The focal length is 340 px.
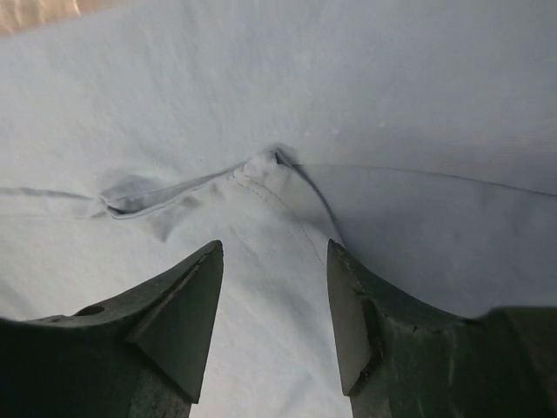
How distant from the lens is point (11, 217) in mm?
270

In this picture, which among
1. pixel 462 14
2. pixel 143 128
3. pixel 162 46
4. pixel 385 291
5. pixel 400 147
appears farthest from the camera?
pixel 143 128

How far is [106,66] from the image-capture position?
6.90 inches

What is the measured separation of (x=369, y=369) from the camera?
0.072 metres

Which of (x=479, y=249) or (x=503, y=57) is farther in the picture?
(x=479, y=249)

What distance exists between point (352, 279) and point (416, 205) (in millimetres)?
61

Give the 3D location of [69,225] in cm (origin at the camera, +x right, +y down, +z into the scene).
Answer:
(-15.6, 1.3, 24.5)

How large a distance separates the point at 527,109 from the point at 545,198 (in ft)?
0.111

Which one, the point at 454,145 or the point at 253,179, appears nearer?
the point at 454,145

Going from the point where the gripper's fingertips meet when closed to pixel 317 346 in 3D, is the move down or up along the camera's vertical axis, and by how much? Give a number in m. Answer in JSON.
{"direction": "down", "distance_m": 0.062}

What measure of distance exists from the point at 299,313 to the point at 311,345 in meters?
0.023

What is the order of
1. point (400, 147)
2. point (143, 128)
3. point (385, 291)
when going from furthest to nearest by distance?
point (143, 128) > point (400, 147) > point (385, 291)

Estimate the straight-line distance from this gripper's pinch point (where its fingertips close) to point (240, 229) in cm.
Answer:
4.0

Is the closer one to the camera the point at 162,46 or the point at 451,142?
the point at 451,142

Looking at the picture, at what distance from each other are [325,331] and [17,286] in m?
0.299

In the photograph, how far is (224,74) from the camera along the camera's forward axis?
0.152m

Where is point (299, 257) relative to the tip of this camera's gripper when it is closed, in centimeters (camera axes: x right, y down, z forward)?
(1.3, 0.7, 2.7)

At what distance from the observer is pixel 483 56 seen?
0.373 feet

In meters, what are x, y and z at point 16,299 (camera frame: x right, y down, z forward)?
(-0.260, 0.089, 0.327)

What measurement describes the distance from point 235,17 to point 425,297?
14.8 cm

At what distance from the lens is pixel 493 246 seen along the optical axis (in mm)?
138

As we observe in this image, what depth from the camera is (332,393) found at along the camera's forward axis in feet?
0.685

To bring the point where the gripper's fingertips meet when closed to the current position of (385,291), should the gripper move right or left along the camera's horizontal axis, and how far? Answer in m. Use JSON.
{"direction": "right", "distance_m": 0.032}

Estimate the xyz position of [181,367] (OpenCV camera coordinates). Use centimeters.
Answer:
(-2.8, 4.4, 9.3)

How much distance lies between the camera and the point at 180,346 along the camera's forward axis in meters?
0.092

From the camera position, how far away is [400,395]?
0.198 feet

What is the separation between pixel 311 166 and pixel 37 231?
23.5 cm
